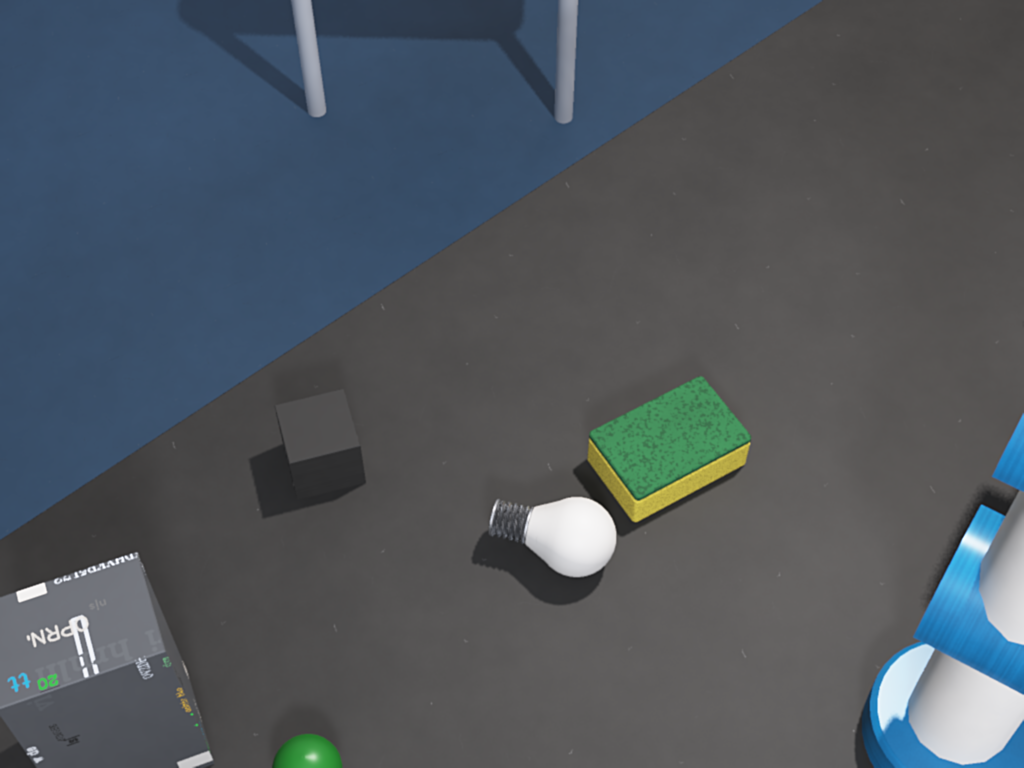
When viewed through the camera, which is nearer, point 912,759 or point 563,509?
point 912,759

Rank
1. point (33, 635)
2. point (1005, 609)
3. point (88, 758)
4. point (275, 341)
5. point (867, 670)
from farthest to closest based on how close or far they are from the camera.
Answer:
point (275, 341) → point (867, 670) → point (88, 758) → point (33, 635) → point (1005, 609)

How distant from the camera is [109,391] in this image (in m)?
2.040

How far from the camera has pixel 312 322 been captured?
82.96 inches

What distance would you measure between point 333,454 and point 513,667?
186 millimetres

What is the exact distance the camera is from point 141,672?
32.29 inches

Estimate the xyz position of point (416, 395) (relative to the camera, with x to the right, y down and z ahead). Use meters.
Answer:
(-0.070, 0.008, 1.106)

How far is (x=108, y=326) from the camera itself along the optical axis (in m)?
2.103

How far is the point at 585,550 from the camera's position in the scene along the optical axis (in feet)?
3.229

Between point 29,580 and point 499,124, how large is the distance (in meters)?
1.441

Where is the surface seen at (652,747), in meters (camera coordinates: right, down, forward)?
(0.088, 0.228, 0.953)

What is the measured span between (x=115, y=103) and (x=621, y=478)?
1573 millimetres

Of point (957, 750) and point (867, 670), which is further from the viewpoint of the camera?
point (867, 670)

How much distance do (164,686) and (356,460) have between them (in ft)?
0.794

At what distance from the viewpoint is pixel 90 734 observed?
2.801ft

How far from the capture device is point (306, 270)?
85.06 inches

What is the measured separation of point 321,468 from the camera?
103.2 cm
